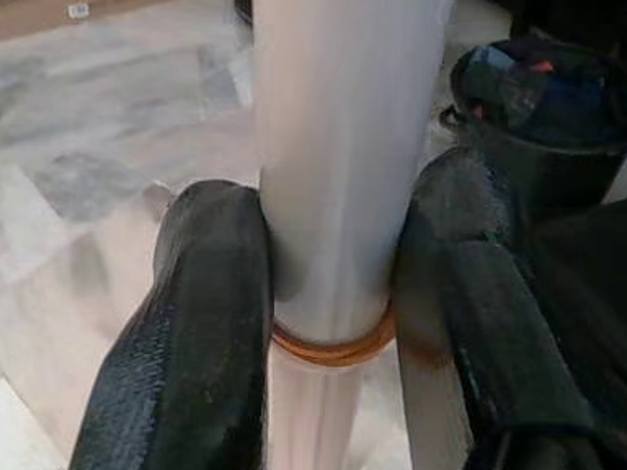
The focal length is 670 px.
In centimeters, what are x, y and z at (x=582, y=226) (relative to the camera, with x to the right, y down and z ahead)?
(32.3, -1.2, 81.7)

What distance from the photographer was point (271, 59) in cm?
7.3

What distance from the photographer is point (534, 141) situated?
2.881 feet

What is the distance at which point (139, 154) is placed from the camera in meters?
1.245

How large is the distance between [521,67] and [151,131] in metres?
0.706

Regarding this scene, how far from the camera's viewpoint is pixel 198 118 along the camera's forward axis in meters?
1.317

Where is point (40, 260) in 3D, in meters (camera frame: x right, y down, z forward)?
(-0.445, 0.041, 1.065)

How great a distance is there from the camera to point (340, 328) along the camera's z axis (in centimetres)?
10.1

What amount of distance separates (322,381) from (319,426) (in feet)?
0.069

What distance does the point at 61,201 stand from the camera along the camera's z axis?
1160mm

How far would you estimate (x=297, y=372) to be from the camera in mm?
109

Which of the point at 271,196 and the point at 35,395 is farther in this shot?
the point at 35,395

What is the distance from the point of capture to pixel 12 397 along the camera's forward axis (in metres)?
0.903

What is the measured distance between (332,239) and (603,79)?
988 mm

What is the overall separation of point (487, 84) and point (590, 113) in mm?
143

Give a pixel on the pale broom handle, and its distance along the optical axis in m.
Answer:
(330, 84), 0.069 m

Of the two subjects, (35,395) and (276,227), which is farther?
(35,395)

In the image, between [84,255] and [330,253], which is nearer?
[330,253]
